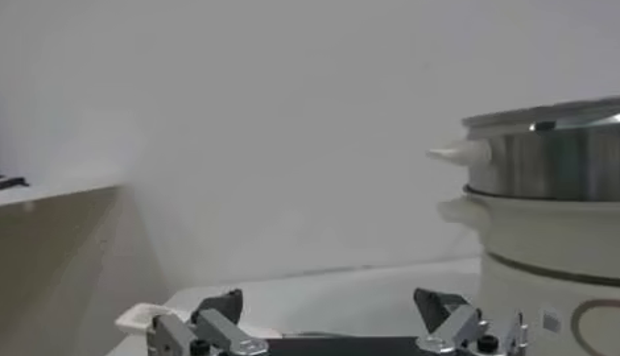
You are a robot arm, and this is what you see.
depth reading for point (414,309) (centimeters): 53
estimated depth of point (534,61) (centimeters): 70
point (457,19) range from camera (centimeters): 71
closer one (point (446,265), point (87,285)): point (446,265)
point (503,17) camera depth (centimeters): 70
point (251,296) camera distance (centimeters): 67
